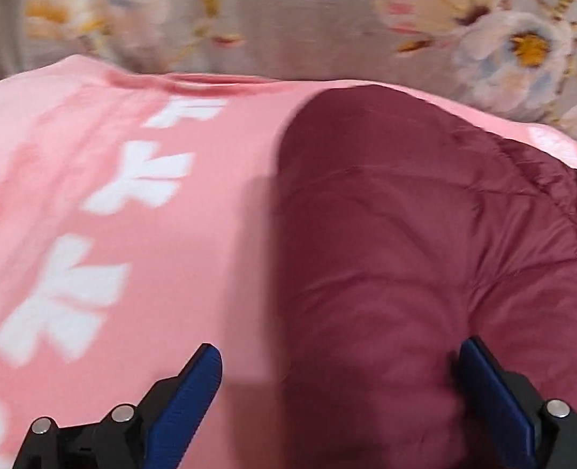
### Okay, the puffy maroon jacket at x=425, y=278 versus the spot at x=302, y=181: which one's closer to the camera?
the puffy maroon jacket at x=425, y=278

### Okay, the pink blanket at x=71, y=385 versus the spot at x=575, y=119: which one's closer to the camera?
the pink blanket at x=71, y=385

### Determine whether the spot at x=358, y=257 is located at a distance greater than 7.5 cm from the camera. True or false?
true

